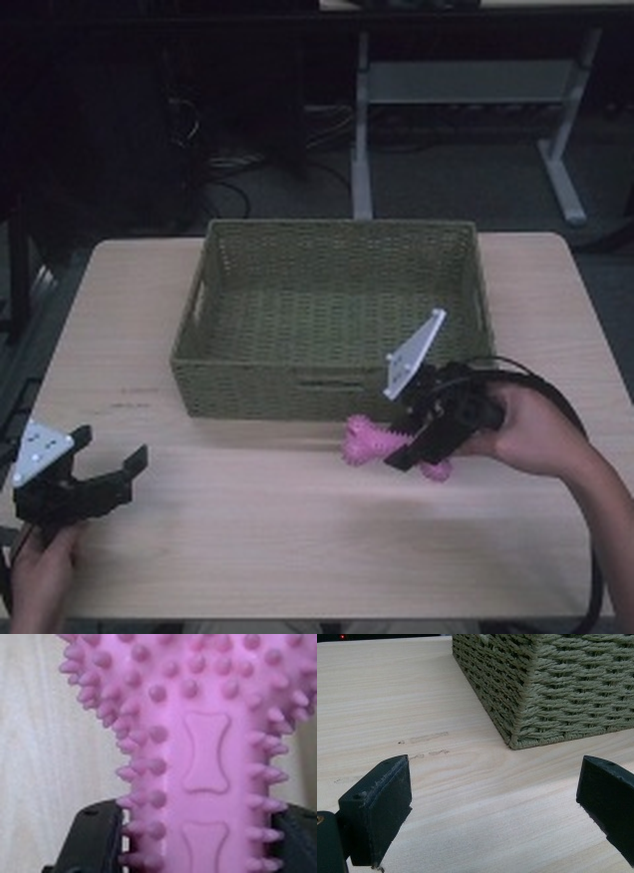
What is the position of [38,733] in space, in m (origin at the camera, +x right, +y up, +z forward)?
(-0.055, 0.009, 0.218)

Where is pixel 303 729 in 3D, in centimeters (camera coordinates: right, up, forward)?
(6.1, 1.0, 20.6)

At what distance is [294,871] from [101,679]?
1.79 inches

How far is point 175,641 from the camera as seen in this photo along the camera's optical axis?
0.266 ft

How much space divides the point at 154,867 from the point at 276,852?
0.023m

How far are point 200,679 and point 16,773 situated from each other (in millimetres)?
152

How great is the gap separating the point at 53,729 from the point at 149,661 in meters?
0.145

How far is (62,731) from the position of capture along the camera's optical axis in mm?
217

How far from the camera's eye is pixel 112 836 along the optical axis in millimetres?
79

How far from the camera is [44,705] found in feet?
0.726

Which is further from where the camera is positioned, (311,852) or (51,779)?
(51,779)

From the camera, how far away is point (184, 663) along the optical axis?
81 millimetres

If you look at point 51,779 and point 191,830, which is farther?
point 51,779

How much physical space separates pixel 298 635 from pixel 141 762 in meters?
0.033

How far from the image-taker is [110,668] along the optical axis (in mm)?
82

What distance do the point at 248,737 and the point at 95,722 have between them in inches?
5.72

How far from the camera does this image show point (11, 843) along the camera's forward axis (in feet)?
0.670

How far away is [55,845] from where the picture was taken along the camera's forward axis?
202mm

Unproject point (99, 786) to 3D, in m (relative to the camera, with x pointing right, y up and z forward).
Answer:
(-0.026, -0.015, 0.208)

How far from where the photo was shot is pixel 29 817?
20.7 centimetres
